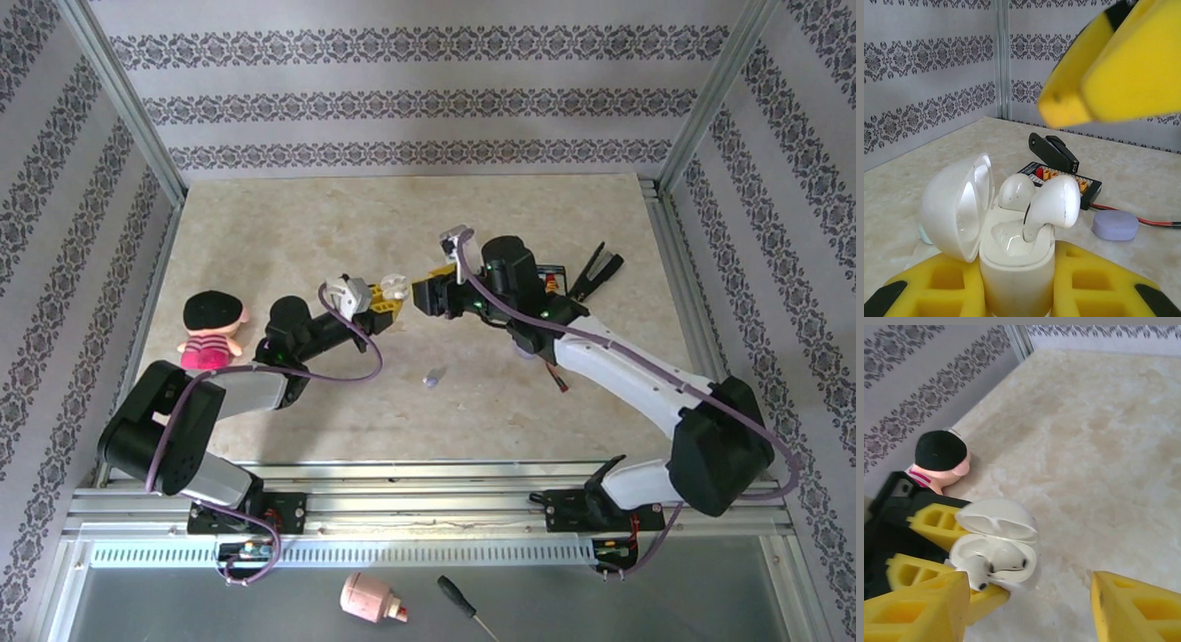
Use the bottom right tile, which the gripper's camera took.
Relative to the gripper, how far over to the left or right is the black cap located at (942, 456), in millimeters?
Should be 151 mm to the left.
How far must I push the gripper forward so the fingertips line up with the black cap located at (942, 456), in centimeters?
Still 36.9 cm.
